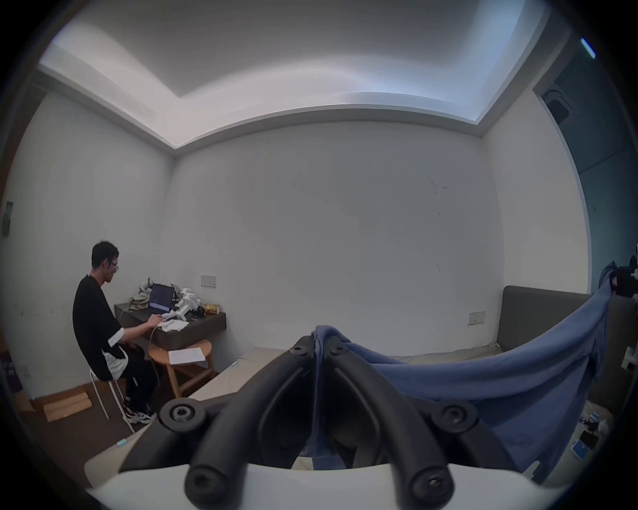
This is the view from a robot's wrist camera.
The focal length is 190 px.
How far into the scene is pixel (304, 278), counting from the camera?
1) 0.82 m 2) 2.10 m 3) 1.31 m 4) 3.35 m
3

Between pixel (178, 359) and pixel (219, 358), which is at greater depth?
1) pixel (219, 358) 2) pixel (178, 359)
1

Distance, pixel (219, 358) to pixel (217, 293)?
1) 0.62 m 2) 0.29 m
1

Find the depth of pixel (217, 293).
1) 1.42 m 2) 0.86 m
1

